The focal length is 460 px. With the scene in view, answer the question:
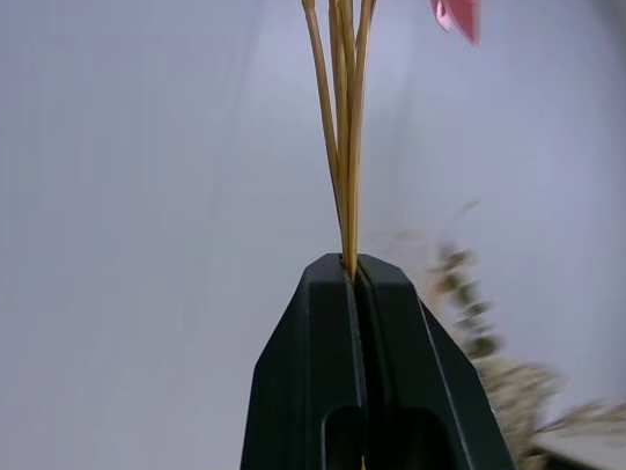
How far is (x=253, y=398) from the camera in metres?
0.063

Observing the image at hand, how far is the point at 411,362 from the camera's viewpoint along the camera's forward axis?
6.4 cm

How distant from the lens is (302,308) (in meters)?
0.071

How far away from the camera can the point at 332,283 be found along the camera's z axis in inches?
2.97

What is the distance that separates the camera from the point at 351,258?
9.0 centimetres

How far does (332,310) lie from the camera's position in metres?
0.069

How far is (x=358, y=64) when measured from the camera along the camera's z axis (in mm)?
95

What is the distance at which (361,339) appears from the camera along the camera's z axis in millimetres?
73
